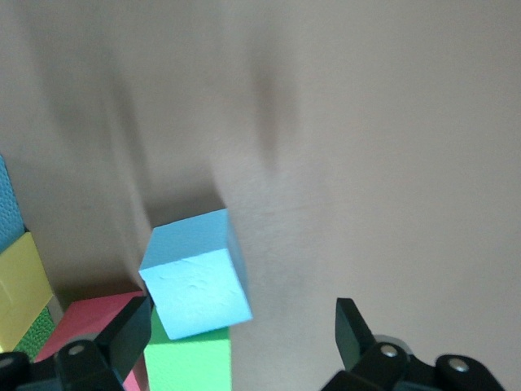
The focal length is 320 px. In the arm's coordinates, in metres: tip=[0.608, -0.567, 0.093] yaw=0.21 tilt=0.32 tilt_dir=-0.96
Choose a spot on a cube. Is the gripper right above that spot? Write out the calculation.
Cube: at (192, 362)
Spot straight below the gripper: (239, 287)
Offset right in the image ≈ -0.033 m
Offset up in the image ≈ -0.047 m
Image right, in the arm's axes = (cos(yaw), sin(yaw)) = (cos(0.21), sin(0.21)) = (0.978, 0.208)
Image up, in the arm's axes = (-sin(yaw), cos(yaw)) = (-0.208, 0.978)
Move = offset right · image right + offset up · image up = -0.033 · (0.978, 0.208) + (-0.047) · (-0.208, 0.978) = (-0.022, -0.053) m
Goal = tip + move = (0.608, -0.567) + (-0.022, -0.053) = (0.586, -0.620) m
Distance to move = √((-0.022)² + (-0.053)²) = 0.057 m
Lined up (within 0.02 m)? 0.057 ≥ 0.02, so no
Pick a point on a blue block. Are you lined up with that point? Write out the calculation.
Blue block: at (192, 270)
Spot straight below the gripper: (239, 287)
Offset right in the image ≈ -0.027 m
Offset up in the image ≈ 0.014 m
Image right, in the arm's axes = (cos(yaw), sin(yaw)) = (cos(0.21), sin(0.21)) = (0.978, 0.208)
Image up, in the arm's axes = (-sin(yaw), cos(yaw)) = (-0.208, 0.978)
Move = offset right · image right + offset up · image up = -0.027 · (0.978, 0.208) + 0.014 · (-0.208, 0.978) = (-0.029, 0.008) m
Goal = tip + move = (0.608, -0.567) + (-0.029, 0.008) = (0.579, -0.559) m
Distance to move = √((-0.029)² + 0.008²) = 0.030 m
Lined up (within 0.02 m)? 0.030 ≥ 0.02, so no
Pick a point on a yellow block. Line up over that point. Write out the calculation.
Yellow block: at (26, 292)
Spot straight below the gripper: (239, 287)
Offset right in the image ≈ -0.150 m
Offset up in the image ≈ -0.023 m
Image right, in the arm's axes = (cos(yaw), sin(yaw)) = (cos(0.21), sin(0.21)) = (0.978, 0.208)
Image up, in the arm's axes = (-sin(yaw), cos(yaw)) = (-0.208, 0.978)
Move = offset right · image right + offset up · image up = -0.150 · (0.978, 0.208) + (-0.023) · (-0.208, 0.978) = (-0.142, -0.054) m
Goal = tip + move = (0.608, -0.567) + (-0.142, -0.054) = (0.466, -0.621) m
Distance to move = √((-0.142)² + (-0.054)²) = 0.152 m
Lined up to begin with (within 0.02 m)? 0.152 ≥ 0.02, so no
